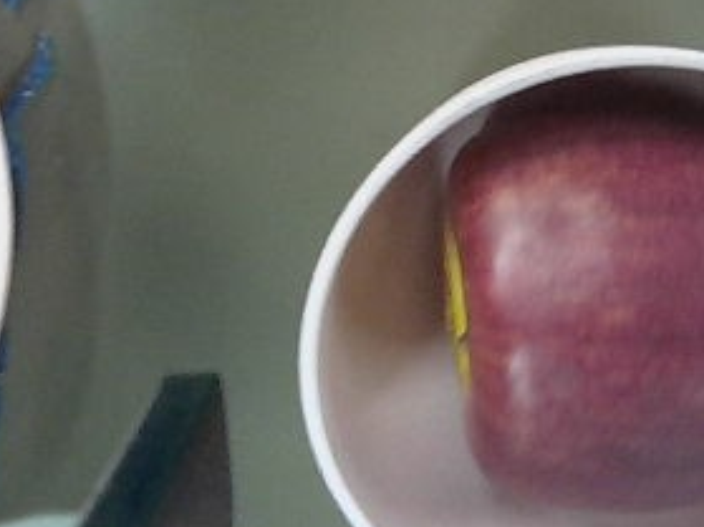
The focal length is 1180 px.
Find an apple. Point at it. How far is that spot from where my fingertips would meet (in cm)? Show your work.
Where the fingertips would meet: pixel (577, 413), depth ≈ 15.9 cm
Apple: pixel (642, 268), depth ≈ 20.2 cm
Forward = object depth - fingertip depth = 20.2 - 15.9 = 4.3 cm
Right of the fingertips ≈ 1.4 cm
Down from the fingertips ≈ -1.4 cm
Total distance = √(forward² + right² + down²) = √(4.3² + 1.4² + (-1.4)²) = 4.7 cm
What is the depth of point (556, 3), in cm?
24.7
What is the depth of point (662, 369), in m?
0.202
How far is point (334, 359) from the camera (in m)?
0.215
